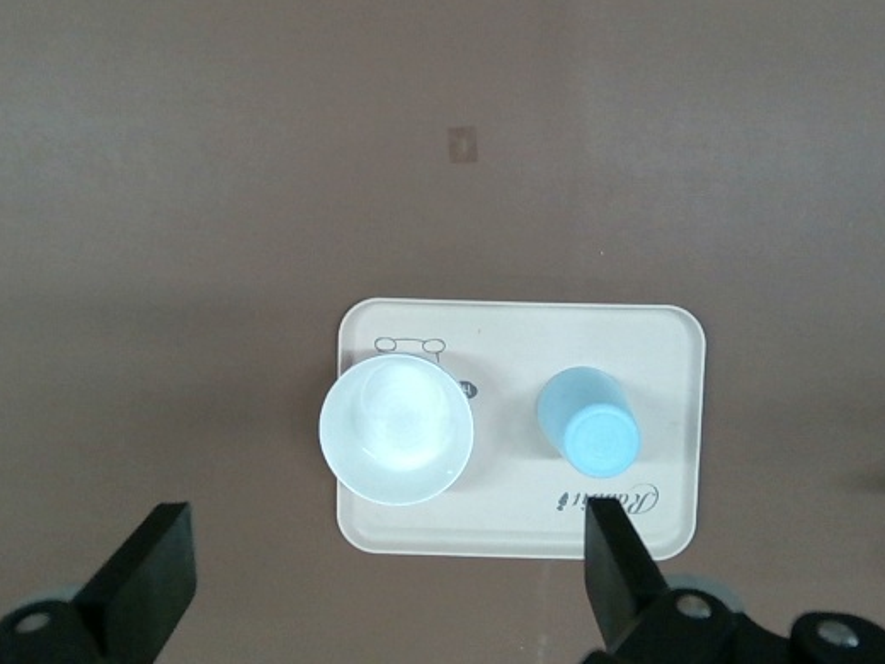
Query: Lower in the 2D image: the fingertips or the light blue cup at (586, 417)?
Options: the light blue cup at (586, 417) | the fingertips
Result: the fingertips
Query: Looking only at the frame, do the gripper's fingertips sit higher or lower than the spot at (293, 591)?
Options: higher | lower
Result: higher
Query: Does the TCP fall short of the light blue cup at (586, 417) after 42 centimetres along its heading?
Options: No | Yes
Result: No
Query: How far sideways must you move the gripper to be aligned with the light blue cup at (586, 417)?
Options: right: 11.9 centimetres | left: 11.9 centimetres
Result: right: 11.9 centimetres
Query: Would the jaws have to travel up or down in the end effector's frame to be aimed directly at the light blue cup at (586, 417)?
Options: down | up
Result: down
